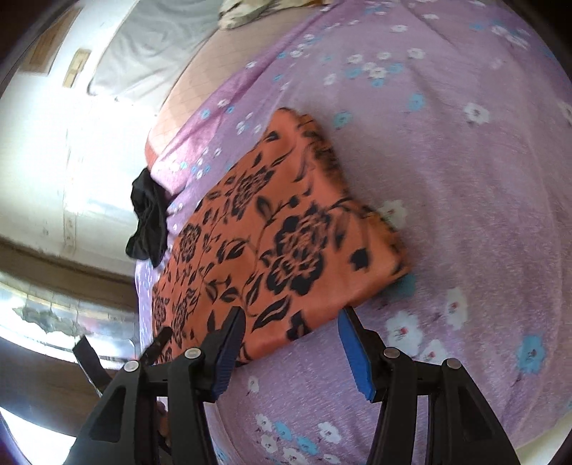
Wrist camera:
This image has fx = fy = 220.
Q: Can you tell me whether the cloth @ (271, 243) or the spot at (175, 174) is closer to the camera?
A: cloth @ (271, 243)
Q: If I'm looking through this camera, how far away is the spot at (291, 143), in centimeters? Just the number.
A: 21.8
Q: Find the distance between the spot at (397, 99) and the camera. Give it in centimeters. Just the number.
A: 14.7
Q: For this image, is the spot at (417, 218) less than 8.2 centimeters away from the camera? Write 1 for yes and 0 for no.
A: 0
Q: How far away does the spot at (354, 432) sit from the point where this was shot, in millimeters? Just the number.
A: 102
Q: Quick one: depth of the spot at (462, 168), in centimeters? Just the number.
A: 9.9
